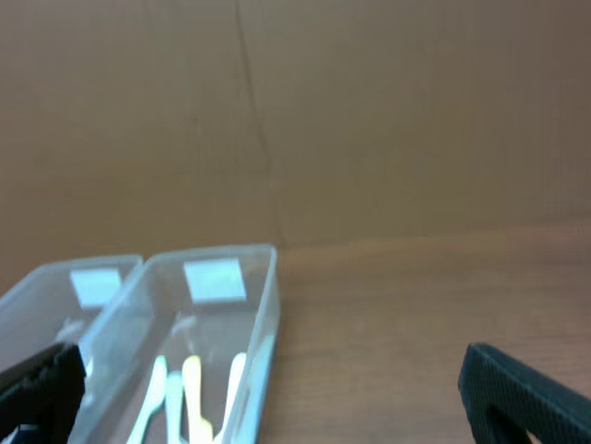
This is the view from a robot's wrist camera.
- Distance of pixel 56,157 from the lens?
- 26 inches from the camera.
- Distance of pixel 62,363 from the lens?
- 3 inches from the camera.
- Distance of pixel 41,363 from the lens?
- 3 inches from the camera.
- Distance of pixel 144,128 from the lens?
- 25 inches from the camera.
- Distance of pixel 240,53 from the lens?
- 23 inches from the camera.
